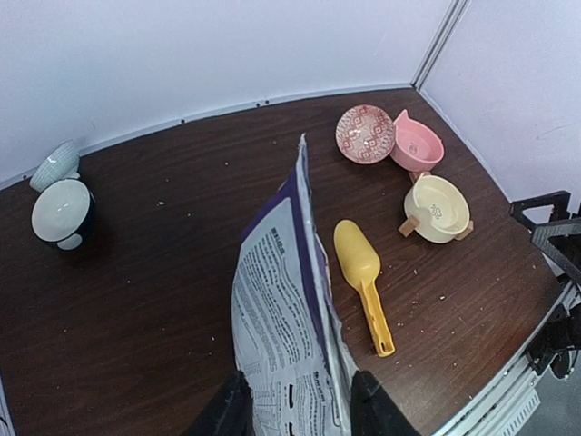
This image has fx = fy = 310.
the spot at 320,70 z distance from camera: 26in
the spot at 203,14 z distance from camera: 17in
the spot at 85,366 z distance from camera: 13in
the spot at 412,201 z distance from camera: 20in
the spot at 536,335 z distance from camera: 19in
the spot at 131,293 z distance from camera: 15in
